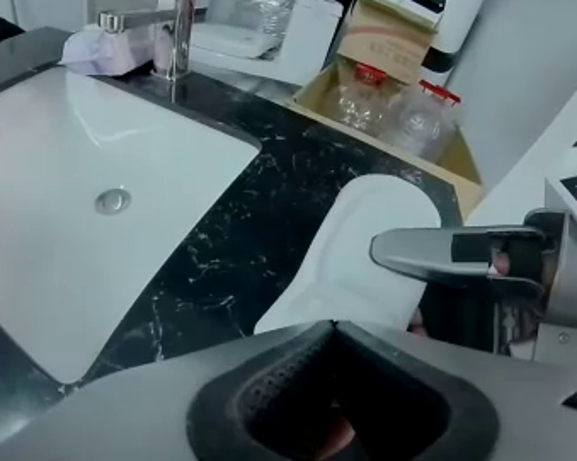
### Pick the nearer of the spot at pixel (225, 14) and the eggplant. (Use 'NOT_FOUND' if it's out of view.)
NOT_FOUND

### Find a faucet and give the pixel. (Use 'NOT_FOUND' if it's out of view.)
(176, 22)

### I need to know: is the spot at pixel (543, 293) nearer the camera than the spot at pixel (123, 160) is?
Yes.

### Locate a cardboard box with one point. (Use 'NOT_FOUND' if it's out of view.)
(383, 39)

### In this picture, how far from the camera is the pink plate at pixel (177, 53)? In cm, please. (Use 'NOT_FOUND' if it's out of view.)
NOT_FOUND

